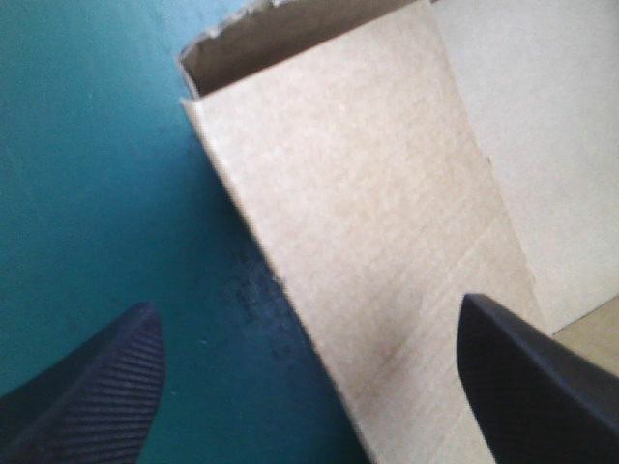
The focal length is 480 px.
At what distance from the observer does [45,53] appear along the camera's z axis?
0.197 metres

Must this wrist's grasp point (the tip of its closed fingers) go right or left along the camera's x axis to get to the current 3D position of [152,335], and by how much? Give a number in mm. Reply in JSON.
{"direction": "left", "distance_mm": 37}

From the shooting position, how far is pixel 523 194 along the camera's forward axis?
0.241 m

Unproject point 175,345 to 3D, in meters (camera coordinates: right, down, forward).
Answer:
(-0.060, 0.063, 0.221)

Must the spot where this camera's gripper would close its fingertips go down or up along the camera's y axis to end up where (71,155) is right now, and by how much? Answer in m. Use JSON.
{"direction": "up", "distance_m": 0.054}

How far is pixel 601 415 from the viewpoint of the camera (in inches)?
2.67

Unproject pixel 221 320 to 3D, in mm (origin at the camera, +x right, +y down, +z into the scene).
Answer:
(-39, 52, 224)

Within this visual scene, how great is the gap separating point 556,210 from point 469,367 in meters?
0.164

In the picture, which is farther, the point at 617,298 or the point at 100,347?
the point at 617,298

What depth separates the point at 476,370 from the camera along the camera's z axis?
0.355 feet

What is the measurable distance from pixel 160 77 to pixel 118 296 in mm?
98

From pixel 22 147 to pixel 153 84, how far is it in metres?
0.060

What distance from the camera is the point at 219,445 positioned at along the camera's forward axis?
0.759 feet

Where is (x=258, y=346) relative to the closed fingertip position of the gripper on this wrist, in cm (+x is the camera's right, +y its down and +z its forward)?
(-2.4, 3.4, 10.8)

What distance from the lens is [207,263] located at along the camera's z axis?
219 millimetres

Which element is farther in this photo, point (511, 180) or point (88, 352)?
point (511, 180)

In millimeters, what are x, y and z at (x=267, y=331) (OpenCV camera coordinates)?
(-18, 59, 228)

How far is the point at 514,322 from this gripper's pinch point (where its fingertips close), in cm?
4.7

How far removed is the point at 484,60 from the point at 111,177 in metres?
0.179

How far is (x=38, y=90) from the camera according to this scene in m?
0.199

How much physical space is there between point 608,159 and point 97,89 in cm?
24.6

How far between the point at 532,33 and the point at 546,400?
201 millimetres

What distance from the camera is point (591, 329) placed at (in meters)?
0.247

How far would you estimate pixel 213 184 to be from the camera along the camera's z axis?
215 millimetres
